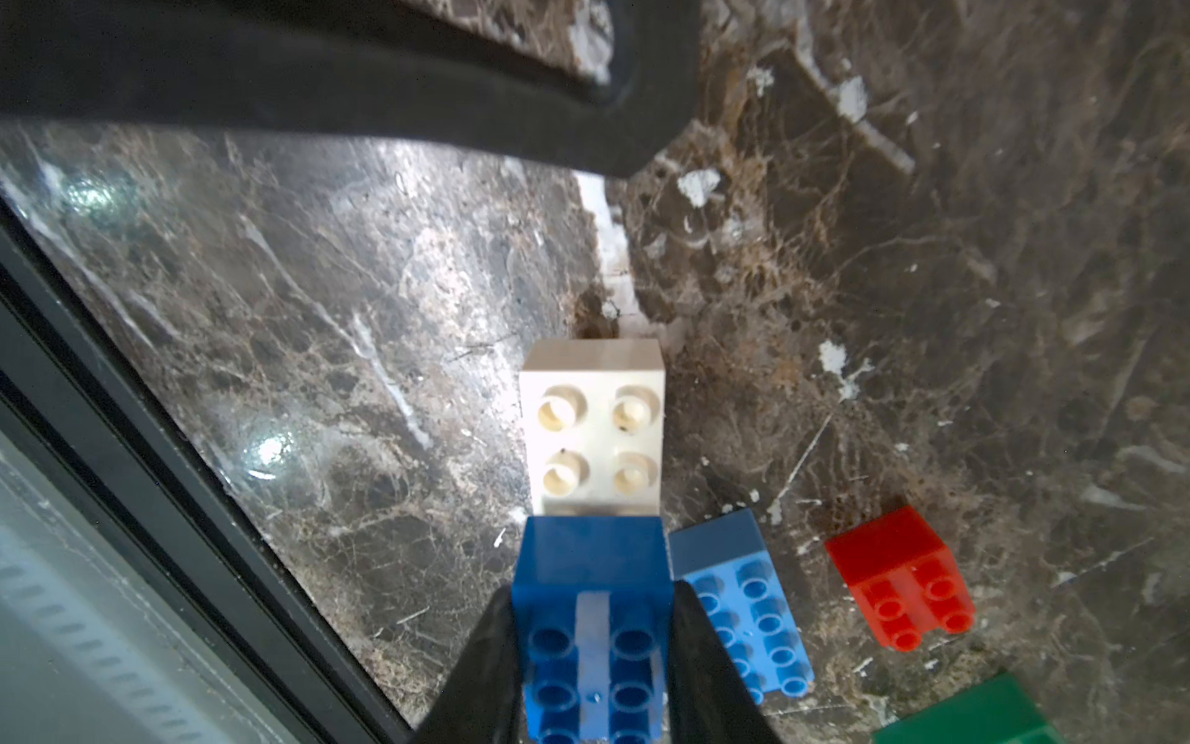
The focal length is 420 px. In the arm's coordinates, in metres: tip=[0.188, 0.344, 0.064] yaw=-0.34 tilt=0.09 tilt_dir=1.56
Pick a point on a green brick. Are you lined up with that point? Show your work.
Green brick: pixel (989, 714)
Spot straight below the gripper: (596, 608)
Error right in the image ≈ 0.161 m
Error up in the image ≈ -0.103 m
Image right, in the arm's axes = (cos(yaw), sin(yaw)) = (cos(-0.34), sin(-0.34)) = (0.943, -0.333)
Image up, in the arm's axes = (-sin(yaw), cos(yaw)) = (0.333, 0.943)
Move = error right * image right + error up * image up = 0.161 * (0.943, -0.333) + (-0.103) * (0.333, 0.943) = (0.118, -0.151) m
Target = tip + move = (0.188, 0.344) + (0.118, -0.151) = (0.306, 0.193) m
Length of the move = sqrt(0.118^2 + (-0.151)^2) = 0.192 m
Lined up (within 0.02 m)? 0.192 >= 0.02, so no
